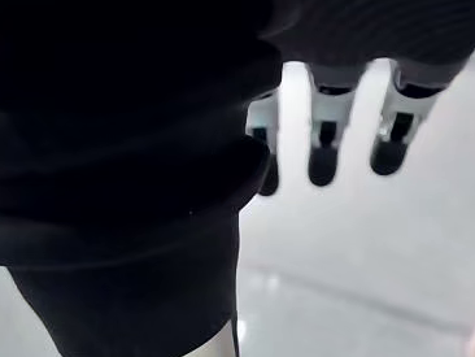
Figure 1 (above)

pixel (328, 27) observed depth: 70 millimetres
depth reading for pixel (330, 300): 730 millimetres
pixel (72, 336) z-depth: 69 millimetres
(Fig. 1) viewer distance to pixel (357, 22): 67 millimetres
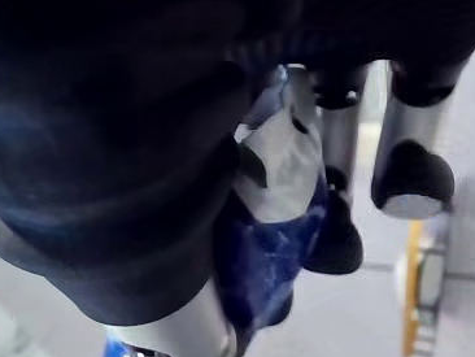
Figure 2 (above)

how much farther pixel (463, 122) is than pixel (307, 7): 441 millimetres
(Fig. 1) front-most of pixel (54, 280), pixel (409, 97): pixel (54, 280)
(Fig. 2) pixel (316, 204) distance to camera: 113 millimetres
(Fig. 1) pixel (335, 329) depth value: 673 millimetres
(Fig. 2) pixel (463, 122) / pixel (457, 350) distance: 502 millimetres
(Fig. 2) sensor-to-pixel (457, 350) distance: 730 millimetres
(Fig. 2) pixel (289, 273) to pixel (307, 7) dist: 72 millimetres
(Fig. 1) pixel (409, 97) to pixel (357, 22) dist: 86 millimetres
